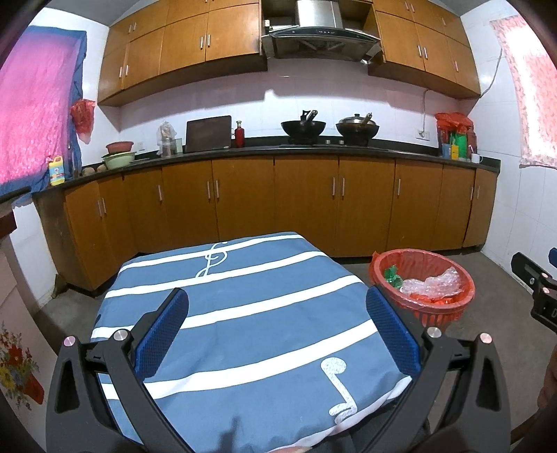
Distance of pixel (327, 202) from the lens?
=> Maybe 4.2 feet.
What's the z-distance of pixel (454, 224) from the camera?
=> The camera is 4.1 feet from pixel (454, 224).
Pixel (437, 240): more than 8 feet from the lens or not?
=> No
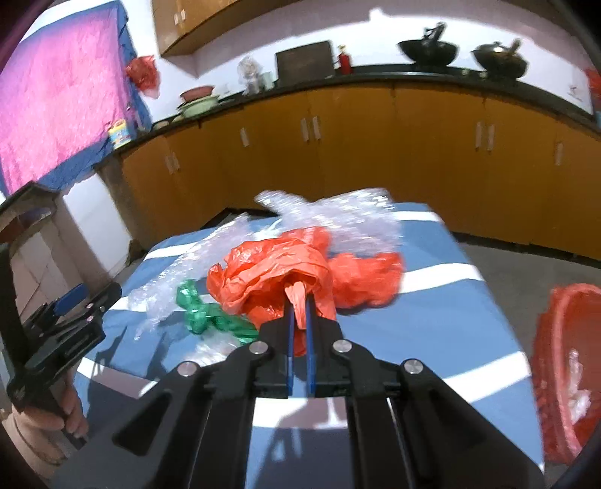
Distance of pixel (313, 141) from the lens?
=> Maybe 3.3 feet.
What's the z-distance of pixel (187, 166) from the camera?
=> The camera is 4.1 feet from pixel (187, 166).
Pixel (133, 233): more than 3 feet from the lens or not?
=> Yes
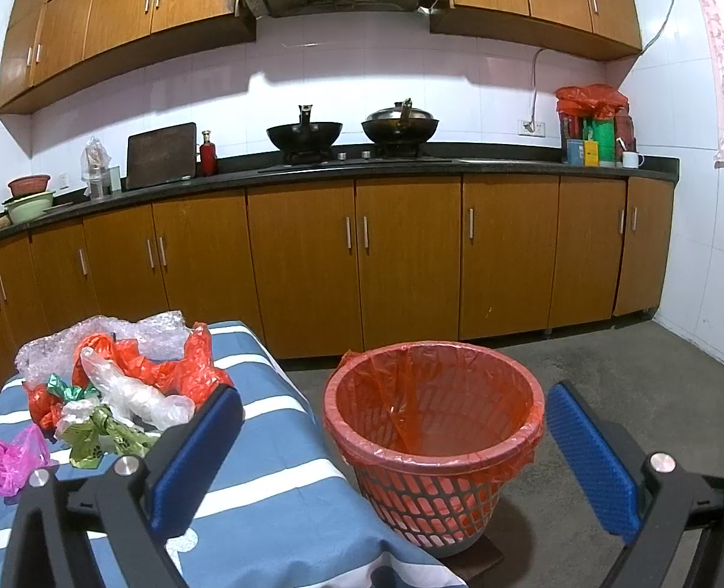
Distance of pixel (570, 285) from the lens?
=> Maybe 4.5 feet.
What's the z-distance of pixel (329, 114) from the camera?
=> The camera is 5.3 feet from pixel (329, 114).
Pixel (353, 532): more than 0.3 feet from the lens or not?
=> Yes
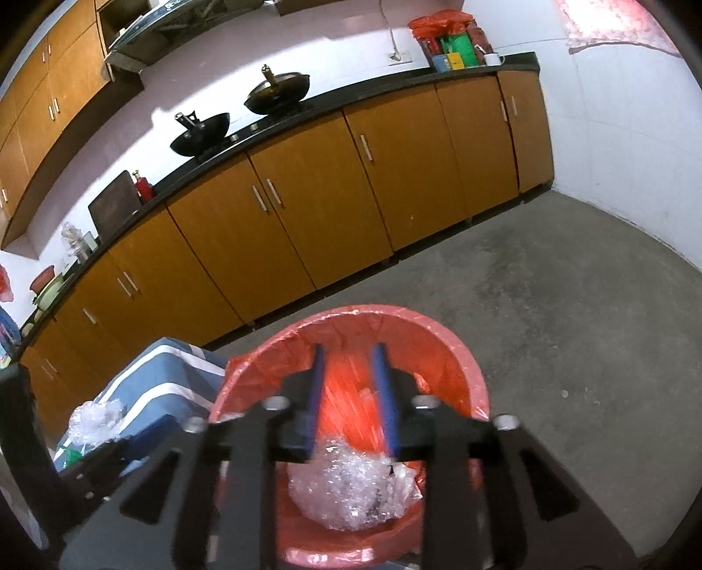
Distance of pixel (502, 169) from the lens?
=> Maybe 3.5 feet.
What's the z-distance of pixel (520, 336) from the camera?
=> The camera is 2.3 feet from pixel (520, 336).
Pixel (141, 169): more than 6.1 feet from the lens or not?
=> No
